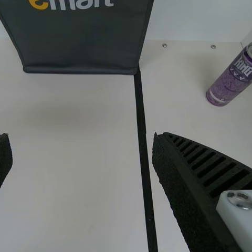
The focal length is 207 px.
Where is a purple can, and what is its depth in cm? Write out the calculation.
Position in the image: (236, 75)
Endpoints: (228, 65), (250, 83)
Apparent size = √((250 - 228)² + (83 - 65)²) = 28 px
Physical size ≈ 5.4 cm
Distance = focal length × physical size / apparent size = 207 × 5.4 / 28 = 39.9 cm
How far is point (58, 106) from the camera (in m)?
0.50
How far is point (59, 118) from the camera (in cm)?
48.2
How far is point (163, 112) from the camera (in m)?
0.49
